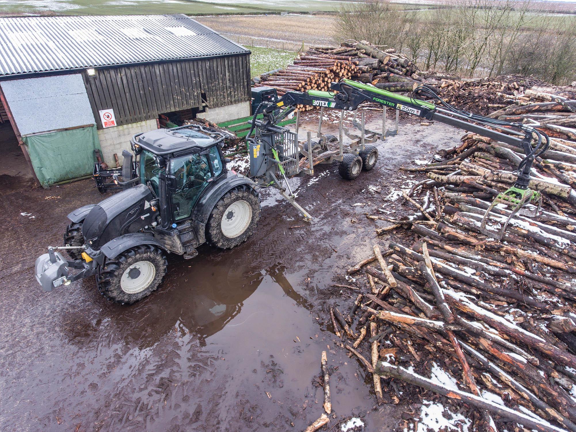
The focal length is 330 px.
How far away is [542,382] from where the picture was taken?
4.38 meters

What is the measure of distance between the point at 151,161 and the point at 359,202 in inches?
219

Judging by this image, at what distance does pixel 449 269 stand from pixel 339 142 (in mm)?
5635

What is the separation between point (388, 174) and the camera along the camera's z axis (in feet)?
36.4

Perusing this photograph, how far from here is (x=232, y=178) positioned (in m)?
7.28

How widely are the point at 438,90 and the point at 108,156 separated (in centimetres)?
1648

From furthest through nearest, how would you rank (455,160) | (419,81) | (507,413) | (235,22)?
1. (235,22)
2. (419,81)
3. (455,160)
4. (507,413)

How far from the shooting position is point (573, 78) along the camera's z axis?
19.9 metres

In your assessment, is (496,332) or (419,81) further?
(419,81)

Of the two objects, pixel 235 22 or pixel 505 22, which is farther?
pixel 235 22

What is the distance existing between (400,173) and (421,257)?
5669 mm

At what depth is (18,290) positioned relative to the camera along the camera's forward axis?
6378mm

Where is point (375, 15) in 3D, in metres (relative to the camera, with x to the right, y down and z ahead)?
(5.89, -13.52, 22.61)

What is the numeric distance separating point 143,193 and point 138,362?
9.40 feet

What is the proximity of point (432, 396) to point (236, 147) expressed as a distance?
33.1ft

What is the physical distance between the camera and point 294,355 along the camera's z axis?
5.27 m

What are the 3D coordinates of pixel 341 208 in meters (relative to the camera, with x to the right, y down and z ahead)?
(1.45, -0.21, 9.15)

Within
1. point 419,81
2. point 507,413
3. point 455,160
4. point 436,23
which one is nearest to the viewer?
point 507,413

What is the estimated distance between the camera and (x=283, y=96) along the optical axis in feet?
28.9

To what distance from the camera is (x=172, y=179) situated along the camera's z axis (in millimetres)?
5956

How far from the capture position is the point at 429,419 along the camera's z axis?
173 inches

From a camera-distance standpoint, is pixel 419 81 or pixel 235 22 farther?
pixel 235 22

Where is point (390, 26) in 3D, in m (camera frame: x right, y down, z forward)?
(6.92, -12.79, 22.56)
